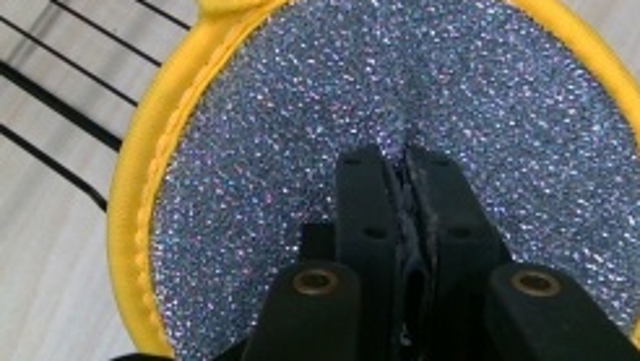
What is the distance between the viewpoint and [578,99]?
0.11 metres

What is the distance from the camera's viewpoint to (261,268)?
0.12 m

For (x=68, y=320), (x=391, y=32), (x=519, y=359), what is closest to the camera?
(x=519, y=359)

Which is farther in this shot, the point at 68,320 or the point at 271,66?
the point at 68,320

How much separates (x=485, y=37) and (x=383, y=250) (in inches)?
2.18

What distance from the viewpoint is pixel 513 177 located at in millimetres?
113

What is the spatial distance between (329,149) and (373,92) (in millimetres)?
15

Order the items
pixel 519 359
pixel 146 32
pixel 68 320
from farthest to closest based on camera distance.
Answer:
pixel 146 32 → pixel 68 320 → pixel 519 359

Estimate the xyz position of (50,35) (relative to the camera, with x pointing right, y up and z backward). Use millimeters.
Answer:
(-128, 69, -271)

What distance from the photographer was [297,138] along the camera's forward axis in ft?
0.38

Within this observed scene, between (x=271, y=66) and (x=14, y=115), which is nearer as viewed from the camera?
(x=271, y=66)

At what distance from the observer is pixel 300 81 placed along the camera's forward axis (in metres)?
0.11

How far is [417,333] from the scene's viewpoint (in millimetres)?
86

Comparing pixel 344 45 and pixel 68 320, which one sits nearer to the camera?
pixel 344 45

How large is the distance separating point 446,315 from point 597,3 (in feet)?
0.66

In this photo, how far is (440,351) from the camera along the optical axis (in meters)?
0.08

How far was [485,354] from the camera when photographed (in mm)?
77

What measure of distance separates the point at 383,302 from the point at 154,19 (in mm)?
222

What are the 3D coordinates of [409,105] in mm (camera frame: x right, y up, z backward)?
(19, 15, -115)

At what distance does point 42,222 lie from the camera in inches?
9.85

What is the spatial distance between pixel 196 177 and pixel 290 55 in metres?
0.03

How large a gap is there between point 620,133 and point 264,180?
0.237ft

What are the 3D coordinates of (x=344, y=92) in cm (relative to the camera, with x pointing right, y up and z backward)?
(0.5, 1.8, -11.4)
